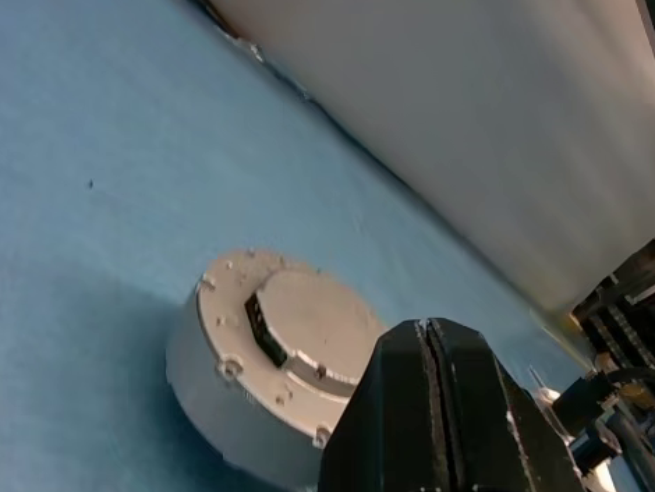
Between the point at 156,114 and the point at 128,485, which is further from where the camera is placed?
the point at 156,114

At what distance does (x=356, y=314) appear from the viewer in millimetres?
224

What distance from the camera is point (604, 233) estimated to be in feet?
2.98

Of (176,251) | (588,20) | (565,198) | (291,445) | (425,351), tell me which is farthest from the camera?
(565,198)

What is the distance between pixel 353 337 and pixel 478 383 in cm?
13.8

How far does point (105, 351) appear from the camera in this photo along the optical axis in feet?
0.71

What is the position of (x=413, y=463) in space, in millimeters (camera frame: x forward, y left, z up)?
(60, -10, -25)

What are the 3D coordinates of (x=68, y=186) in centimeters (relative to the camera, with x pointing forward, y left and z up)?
(25.9, 11.7, 2.7)

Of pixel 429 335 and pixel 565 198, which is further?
pixel 565 198

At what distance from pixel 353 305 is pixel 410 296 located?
0.29 metres

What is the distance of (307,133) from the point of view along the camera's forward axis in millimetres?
577

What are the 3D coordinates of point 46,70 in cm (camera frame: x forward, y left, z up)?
(30.2, 14.7, 9.2)

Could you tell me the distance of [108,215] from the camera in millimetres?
267

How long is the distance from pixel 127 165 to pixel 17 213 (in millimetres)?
83

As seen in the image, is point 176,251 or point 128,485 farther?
point 176,251

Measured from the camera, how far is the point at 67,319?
21.4cm

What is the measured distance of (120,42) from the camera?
1.270 feet

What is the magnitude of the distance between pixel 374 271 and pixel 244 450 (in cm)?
32.1

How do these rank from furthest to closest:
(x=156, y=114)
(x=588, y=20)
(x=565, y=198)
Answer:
(x=565, y=198) > (x=588, y=20) > (x=156, y=114)

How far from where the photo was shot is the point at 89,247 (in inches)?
9.67

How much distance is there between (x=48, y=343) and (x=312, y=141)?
0.41 metres

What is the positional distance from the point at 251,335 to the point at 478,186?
666mm

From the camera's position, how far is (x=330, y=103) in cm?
68.3
